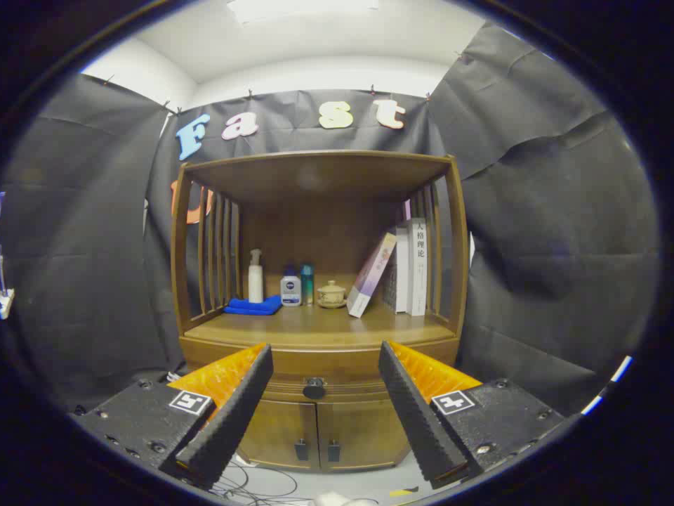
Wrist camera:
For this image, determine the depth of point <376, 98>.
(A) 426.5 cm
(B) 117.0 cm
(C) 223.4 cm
B
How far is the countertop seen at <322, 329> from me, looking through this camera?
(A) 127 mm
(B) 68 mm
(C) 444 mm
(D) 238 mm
C
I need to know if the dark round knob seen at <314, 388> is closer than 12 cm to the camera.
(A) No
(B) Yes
A
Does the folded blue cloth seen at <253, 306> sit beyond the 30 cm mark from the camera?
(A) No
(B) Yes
B
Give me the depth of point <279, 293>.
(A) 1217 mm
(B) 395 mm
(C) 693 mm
C
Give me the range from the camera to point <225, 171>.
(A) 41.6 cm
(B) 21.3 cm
A
